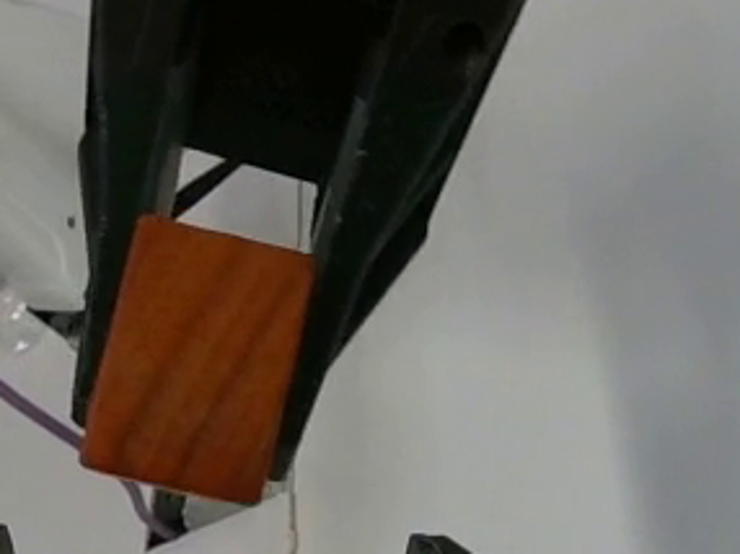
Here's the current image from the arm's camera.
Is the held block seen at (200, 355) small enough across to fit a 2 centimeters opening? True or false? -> false
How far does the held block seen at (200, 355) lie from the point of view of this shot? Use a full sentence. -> Seen from the camera, the held block seen at (200, 355) lies at a depth of 16.5 centimeters.
